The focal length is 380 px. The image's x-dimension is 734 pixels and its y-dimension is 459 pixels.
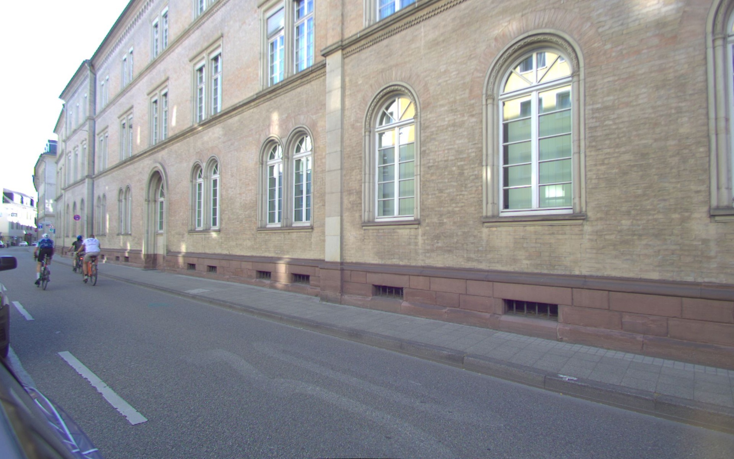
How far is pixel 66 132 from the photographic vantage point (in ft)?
111

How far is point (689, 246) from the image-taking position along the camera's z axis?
4.65 m

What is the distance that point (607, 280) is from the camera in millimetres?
5182

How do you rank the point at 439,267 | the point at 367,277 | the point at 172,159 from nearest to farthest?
the point at 439,267 < the point at 367,277 < the point at 172,159

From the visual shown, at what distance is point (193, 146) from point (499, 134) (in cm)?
1306

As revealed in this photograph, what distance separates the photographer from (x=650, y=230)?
4890mm

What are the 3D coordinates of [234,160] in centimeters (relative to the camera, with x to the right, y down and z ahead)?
(-439, -229, 1321)

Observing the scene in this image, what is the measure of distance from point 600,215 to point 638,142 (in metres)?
1.03

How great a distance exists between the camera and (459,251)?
6.76 m

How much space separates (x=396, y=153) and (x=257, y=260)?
6025 millimetres

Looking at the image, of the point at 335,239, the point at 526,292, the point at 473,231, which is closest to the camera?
the point at 526,292

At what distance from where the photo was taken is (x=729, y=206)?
4380mm

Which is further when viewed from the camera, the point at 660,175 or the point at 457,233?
the point at 457,233

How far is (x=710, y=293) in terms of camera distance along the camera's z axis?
4.42 m

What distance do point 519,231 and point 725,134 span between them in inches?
103

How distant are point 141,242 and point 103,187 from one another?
29.3 feet

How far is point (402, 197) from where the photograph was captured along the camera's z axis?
7.99m

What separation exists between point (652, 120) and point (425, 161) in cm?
349

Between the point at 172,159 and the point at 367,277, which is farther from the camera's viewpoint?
the point at 172,159

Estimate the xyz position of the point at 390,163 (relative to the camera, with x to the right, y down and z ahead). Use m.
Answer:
(0.62, -1.37, 8.29)

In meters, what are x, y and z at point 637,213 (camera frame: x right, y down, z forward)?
(3.61, -0.19, 4.98)

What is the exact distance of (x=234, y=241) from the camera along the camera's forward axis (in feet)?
42.8

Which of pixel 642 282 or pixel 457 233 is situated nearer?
pixel 642 282
